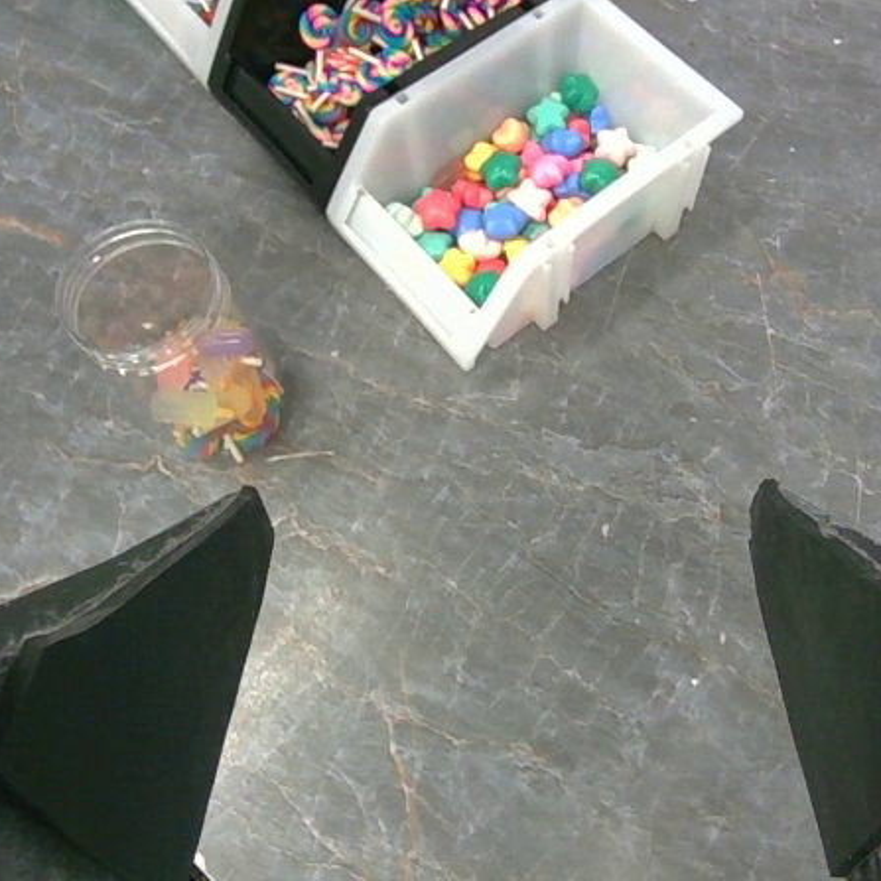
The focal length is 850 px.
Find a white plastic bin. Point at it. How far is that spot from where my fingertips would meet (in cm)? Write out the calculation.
Where the fingertips would meet: at (507, 506), depth ≈ 15.0 cm
White plastic bin: at (574, 34), depth ≈ 46.2 cm
Forward = object depth − fingertip depth = 46.2 − 15.0 = 31.2 cm
Right of the fingertips ≈ 3.3 cm
Down from the fingertips ≈ -22.2 cm
Distance = √(forward² + right² + down²) = √(31.2² + 3.3² + (-22.2)²) = 38.4 cm
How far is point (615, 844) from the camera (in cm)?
35.7
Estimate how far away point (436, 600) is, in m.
0.399
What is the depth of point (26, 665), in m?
0.076
